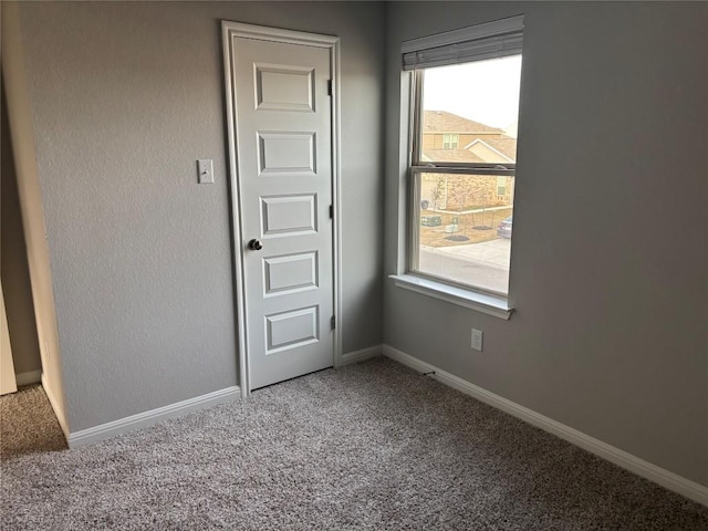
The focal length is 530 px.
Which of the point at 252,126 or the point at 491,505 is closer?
the point at 491,505

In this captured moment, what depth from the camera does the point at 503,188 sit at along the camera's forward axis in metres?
2.79

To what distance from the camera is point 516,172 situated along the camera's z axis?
8.60 feet

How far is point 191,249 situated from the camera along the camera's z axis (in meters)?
2.72

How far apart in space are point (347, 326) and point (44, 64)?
85.1 inches

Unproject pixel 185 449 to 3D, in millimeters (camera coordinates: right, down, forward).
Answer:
(-805, 879, 2525)

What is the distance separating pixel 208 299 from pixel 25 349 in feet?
4.28

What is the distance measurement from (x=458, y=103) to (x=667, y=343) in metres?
1.62

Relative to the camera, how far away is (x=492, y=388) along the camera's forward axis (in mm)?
2924

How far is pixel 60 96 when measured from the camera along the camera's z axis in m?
2.27

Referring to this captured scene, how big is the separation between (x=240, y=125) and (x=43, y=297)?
1328 millimetres

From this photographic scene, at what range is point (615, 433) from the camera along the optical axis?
93.8 inches

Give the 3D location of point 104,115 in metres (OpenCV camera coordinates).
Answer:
(-1.13, -0.68, 2.39)

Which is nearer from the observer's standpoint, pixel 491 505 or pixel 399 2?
pixel 491 505

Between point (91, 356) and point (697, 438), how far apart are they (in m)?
2.66

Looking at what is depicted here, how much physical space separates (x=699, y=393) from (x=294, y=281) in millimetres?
2069

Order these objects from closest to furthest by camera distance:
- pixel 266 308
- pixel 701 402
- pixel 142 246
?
pixel 701 402 < pixel 142 246 < pixel 266 308

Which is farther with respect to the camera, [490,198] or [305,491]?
[490,198]

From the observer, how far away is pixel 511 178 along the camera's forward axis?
2742mm

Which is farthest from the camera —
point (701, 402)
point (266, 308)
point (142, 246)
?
point (266, 308)

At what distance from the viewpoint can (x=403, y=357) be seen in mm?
3486

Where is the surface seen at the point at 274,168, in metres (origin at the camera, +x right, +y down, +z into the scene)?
(-0.44, -0.54, 2.94)

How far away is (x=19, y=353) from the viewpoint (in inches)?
126
